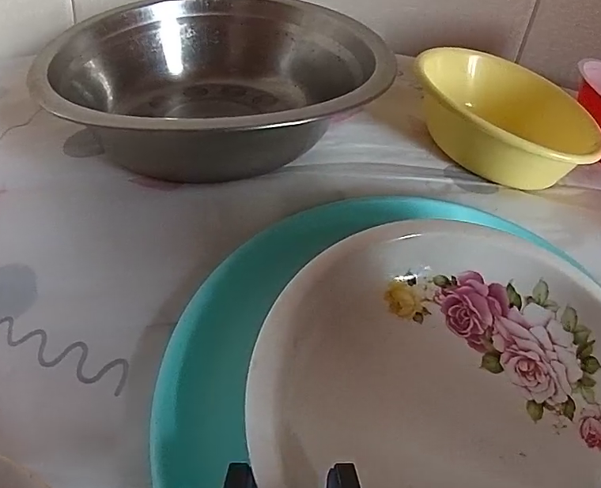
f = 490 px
**Question:** Along the viewing direction, how far away is point [402, 359]? Round it. Spell it out.
**Answer:** six inches

**Question:** Please report the distance between the lens and point [213, 411]. Round it. Spell it out.
**Answer:** five inches

**Question:** Which one is less deep in the scene, point [190, 76] or point [163, 122]?
**Answer:** point [163, 122]

**Question:** How much more distant from the viewpoint is point [106, 182] than point [128, 313]? Round it. Spell it out.
**Answer:** two inches

**Question:** Let me know the depth of point [554, 444]. Round it. Spell it out.
**Answer:** six inches

